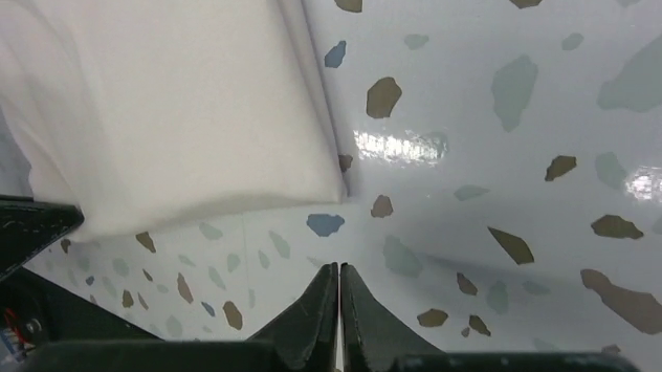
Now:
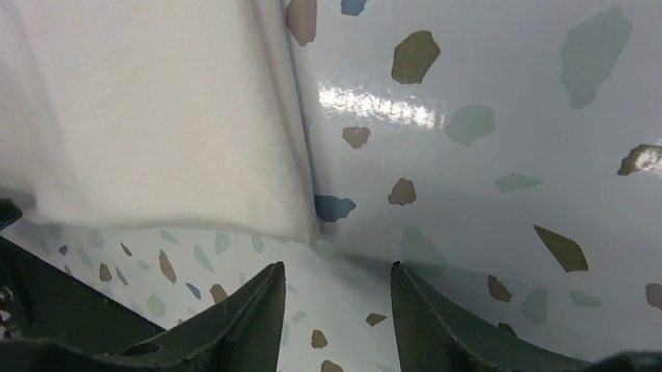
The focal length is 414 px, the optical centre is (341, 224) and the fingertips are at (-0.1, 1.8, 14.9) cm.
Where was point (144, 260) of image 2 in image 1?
[163, 284]
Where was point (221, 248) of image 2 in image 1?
[232, 267]
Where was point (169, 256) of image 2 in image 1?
[186, 278]
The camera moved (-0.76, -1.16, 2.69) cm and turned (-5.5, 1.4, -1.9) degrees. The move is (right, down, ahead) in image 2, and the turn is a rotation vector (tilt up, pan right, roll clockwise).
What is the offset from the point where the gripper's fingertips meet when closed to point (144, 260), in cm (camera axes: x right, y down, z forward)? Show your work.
Same point in image 1: (163, 284)
Lens distortion: small
Corrected for the turn = (163, 284) rotated by (5.5, -1.4, 1.9) degrees = (151, 238)
Disparity in y = 238 - 260 = -22 px
Pixels from centre = 238 - 224 = 14 px
Depth = (focal length * move down - pixels from centre * move ahead) / disparity = (414 * (-1.16) - 14 * 2.69) / (-22) = (-480.24 - 37.66) / (-22) = -517.9 / (-22) = 23.5 cm
Right of the camera = (x - centre x) * depth / focal length = (144 - 341) * 23.5 / 414 = -11.2 cm
Down from the camera = (y - centre y) * depth / focal length = (260 - 224) * 23.5 / 414 = 2.0 cm
Offset = (right, down, depth) - fingertips = (-11.2, 2.0, 23.5) - (-0.1, 1.8, 14.9) = (-11.1, 0.2, 8.6) cm
Would closing now pinch that exact spot? no
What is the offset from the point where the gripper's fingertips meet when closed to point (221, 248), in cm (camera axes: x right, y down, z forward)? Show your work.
Same point in image 1: (232, 267)
Lens distortion: small
Corrected for the turn = (232, 267) rotated by (5.5, -1.4, 1.9) degrees = (221, 223)
Disparity in y = 223 - 248 = -25 px
Pixels from centre = 223 - 224 = -1 px
Depth = (focal length * move down - pixels from centre * move ahead) / disparity = (414 * (-1.16) - (-1) * 2.69) / (-25) = (-480.24 - (-2.69)) / (-25) = -477.55 / (-25) = 19.1 cm
Right of the camera = (x - centre x) * depth / focal length = (221 - 341) * 19.1 / 414 = -5.5 cm
Down from the camera = (y - centre y) * depth / focal length = (248 - 224) * 19.1 / 414 = 1.1 cm
Offset = (right, down, depth) - fingertips = (-5.5, 1.1, 19.1) - (-0.1, 1.8, 14.9) = (-5.4, -0.7, 4.2) cm
Would closing now pinch that exact spot? no
